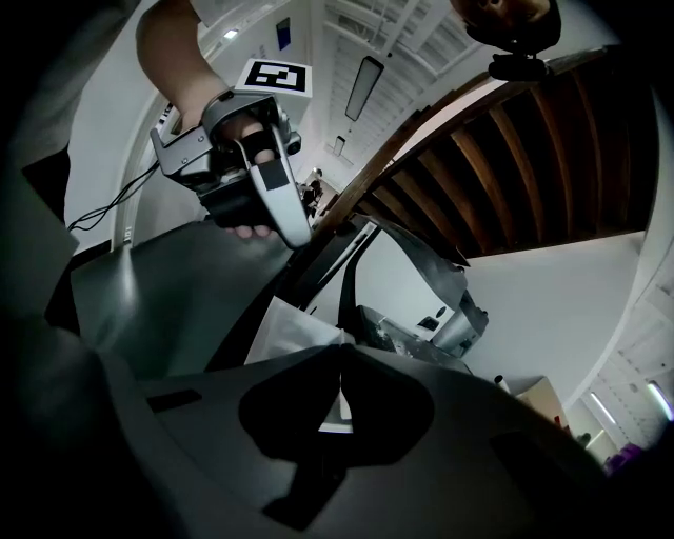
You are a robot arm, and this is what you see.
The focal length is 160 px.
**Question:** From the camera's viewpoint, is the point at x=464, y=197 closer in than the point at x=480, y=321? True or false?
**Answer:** False

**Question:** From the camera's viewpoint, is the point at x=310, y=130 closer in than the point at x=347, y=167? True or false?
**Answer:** True

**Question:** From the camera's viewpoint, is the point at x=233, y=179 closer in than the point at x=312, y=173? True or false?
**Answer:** True

